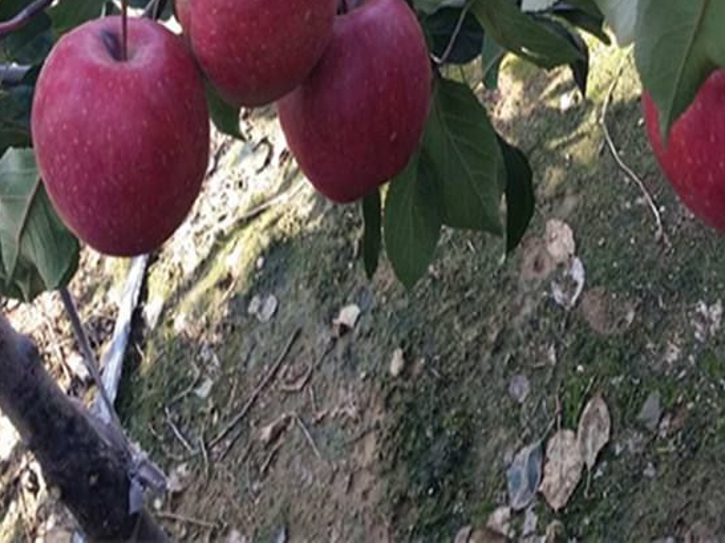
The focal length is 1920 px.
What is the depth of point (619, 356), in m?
1.37
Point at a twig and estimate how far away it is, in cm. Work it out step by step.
Location: (628, 167)
Edge pixels: (606, 94), (665, 248)
Apparent span = √((665 - 606)² + (248 - 94)²) = 165 px
True span ≈ 12.2 cm
Distance = focal length · true span / apparent span = 1920 · 12.2 / 165 = 142.0 cm
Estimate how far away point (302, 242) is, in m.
1.71
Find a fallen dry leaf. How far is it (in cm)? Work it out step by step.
Location: (561, 469)
Edge pixels: (555, 510), (567, 429)
Apparent span = √((567 - 555)² + (510 - 429)²) = 82 px
True span ≈ 5.7 cm
Distance = focal length · true span / apparent span = 1920 · 5.7 / 82 = 133.5 cm
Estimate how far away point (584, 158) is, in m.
1.54
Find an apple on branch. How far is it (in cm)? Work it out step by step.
Location: (120, 134)
Edge pixels: (114, 17), (128, 254)
Apparent span = √((128 - 114)² + (254 - 17)²) = 237 px
True span ≈ 8.7 cm
Distance = focal length · true span / apparent span = 1920 · 8.7 / 237 = 70.5 cm
